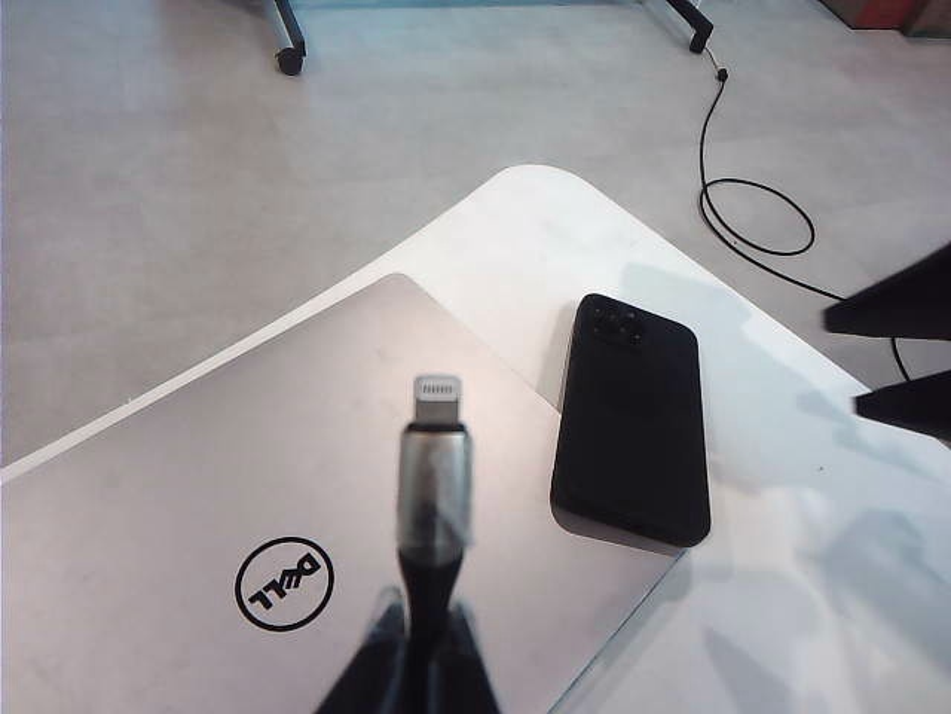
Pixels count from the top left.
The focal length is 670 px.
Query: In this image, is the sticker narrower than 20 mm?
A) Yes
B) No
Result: B
